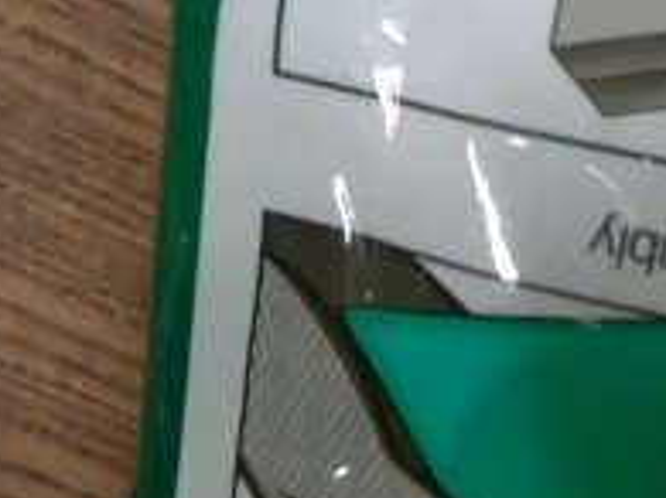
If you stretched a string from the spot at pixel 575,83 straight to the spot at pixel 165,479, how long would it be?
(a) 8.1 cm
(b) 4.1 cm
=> (b) 4.1 cm
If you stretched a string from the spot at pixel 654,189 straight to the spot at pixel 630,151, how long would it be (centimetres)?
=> 0.3 cm.
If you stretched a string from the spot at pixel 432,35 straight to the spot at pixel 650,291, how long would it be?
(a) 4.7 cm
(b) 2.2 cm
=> (b) 2.2 cm
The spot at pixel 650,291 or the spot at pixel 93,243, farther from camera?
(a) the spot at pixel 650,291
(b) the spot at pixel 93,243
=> (b) the spot at pixel 93,243
